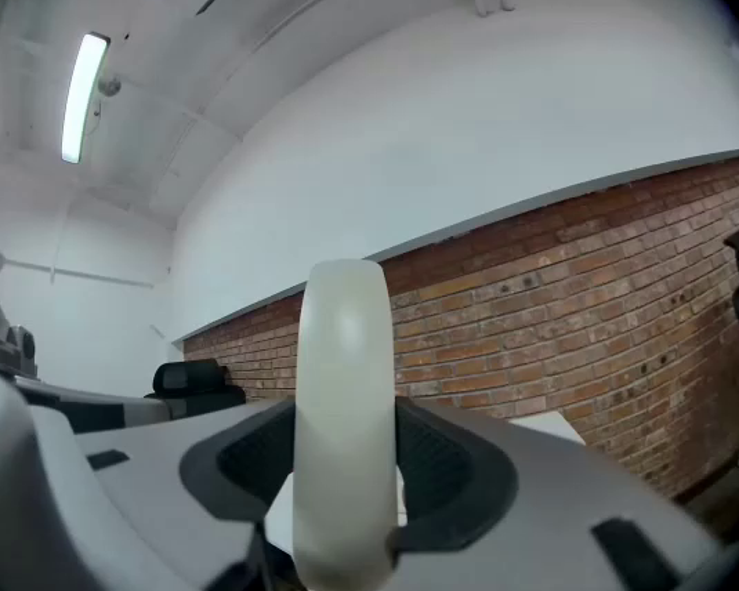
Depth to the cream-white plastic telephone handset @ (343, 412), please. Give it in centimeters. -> around 8 centimeters
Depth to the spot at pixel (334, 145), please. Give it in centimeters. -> around 94 centimeters
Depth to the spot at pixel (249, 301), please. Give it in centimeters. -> around 108 centimeters
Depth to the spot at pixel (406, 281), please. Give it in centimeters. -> around 85 centimeters
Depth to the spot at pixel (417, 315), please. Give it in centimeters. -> around 81 centimeters
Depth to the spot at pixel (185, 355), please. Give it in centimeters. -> around 184 centimeters
